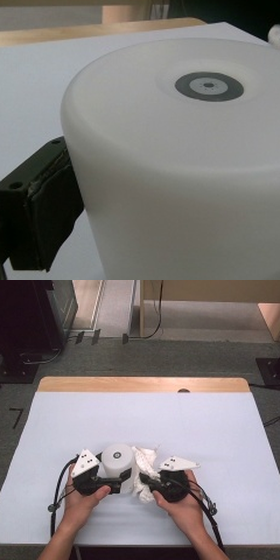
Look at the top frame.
[request] Please report the distance between the lens and the cup at (207,178). Round it.
[reply] approx. 5 centimeters
[request] Distance between the point at (126,228) and the cup at (207,178) please
Round it.
[reply] approx. 3 centimeters
[request] I want to know how far the point at (112,201) is from the camera. Round it.
[reply] approx. 6 centimeters
